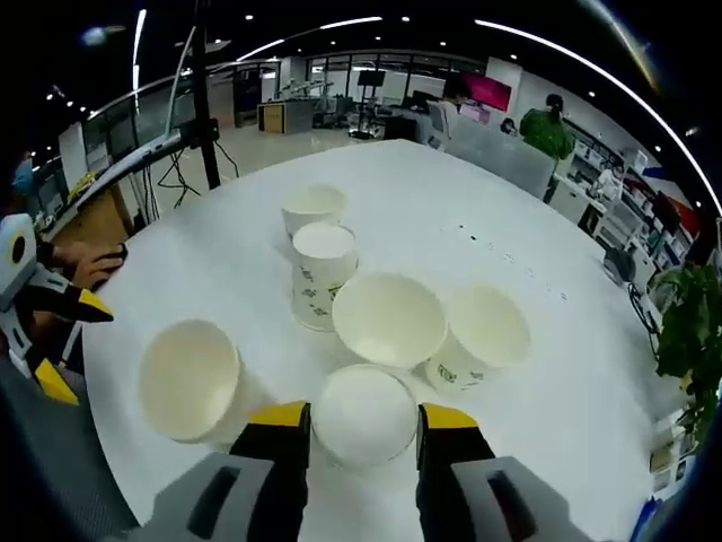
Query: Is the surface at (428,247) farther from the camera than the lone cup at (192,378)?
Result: Yes.
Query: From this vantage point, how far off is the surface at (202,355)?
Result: 11.8 cm.
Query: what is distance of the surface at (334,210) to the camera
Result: 23.2 cm.
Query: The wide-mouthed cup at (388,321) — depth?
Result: 14.8 cm.
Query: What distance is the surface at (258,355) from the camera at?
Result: 20.5 cm.
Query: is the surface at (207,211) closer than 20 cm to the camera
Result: No.
